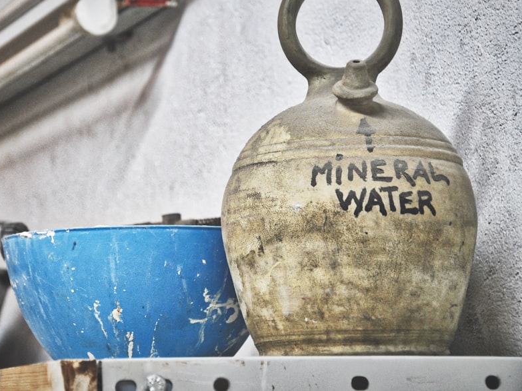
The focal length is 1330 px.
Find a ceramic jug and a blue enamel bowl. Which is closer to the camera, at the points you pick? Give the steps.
Ceramic jug: at (349, 208), depth ≈ 111.3 cm
Blue enamel bowl: at (127, 291), depth ≈ 127.5 cm
Compare the depths: 111.3 < 127.5
Closer: ceramic jug
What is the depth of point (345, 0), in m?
1.51
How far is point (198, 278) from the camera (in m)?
1.30
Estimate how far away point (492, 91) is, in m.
1.25
